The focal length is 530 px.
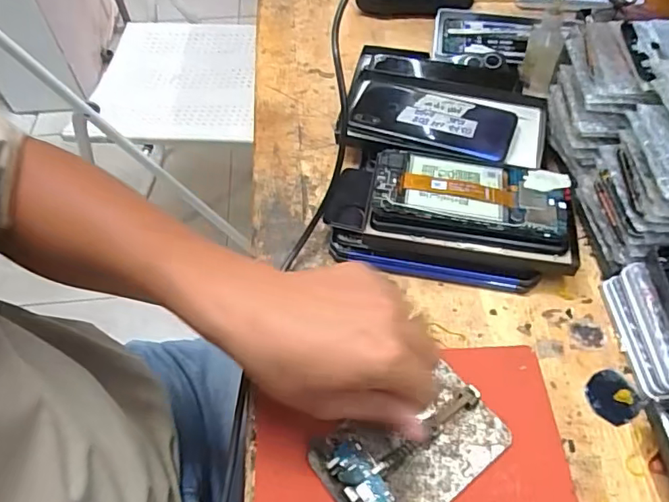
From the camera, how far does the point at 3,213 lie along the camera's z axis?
348 mm

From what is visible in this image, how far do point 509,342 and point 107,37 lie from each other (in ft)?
5.858

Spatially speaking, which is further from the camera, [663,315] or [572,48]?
[572,48]

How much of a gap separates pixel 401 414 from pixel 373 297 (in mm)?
71

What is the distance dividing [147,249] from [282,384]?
0.119 metres

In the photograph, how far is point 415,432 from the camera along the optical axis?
31.4 centimetres

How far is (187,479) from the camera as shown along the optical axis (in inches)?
18.64

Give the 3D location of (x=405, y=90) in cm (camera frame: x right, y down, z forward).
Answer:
(7.2, -16.2, 52.9)

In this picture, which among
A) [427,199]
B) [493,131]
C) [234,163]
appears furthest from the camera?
[234,163]

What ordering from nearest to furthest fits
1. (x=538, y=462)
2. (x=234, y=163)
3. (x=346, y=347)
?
1. (x=346, y=347)
2. (x=538, y=462)
3. (x=234, y=163)

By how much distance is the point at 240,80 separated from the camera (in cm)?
103.3

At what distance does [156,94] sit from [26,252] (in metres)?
0.721

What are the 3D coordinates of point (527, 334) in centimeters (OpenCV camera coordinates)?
(15.0, 6.5, 40.2)

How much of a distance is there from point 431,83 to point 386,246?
8.09 inches

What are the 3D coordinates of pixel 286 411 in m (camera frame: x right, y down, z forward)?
(-0.033, 0.111, 0.368)

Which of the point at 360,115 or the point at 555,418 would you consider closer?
the point at 555,418

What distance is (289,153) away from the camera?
52.4cm

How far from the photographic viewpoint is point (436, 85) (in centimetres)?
53.0

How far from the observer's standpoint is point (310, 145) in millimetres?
531

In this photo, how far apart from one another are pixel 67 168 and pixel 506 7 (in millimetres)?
541

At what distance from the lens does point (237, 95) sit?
1014 mm

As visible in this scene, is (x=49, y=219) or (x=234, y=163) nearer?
(x=49, y=219)

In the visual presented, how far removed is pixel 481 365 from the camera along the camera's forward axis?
0.383m
